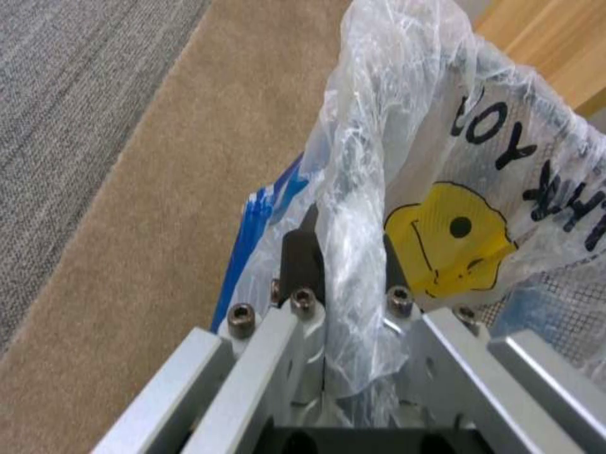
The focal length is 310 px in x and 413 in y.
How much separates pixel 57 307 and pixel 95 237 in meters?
0.08

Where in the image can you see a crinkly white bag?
(404,158)

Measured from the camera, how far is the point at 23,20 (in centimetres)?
48.2

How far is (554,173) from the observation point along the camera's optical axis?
0.632 ft

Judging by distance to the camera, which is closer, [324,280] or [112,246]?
[324,280]

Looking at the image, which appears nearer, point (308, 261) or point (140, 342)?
point (308, 261)

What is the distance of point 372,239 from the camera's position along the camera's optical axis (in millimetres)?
109

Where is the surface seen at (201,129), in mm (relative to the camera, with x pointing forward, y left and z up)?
(553, 178, 136)

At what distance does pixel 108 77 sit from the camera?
508 millimetres

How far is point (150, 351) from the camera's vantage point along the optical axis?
40.7 cm

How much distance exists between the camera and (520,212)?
0.21 m

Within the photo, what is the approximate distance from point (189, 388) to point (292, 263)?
51 mm

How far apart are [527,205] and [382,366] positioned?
0.589 feet

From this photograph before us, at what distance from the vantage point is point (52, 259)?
0.39 metres

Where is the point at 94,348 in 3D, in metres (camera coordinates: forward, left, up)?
(0.381, 0.258, -0.112)

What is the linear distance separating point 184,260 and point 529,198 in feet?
1.39

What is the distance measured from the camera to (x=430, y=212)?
22.7 cm

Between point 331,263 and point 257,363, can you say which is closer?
point 257,363
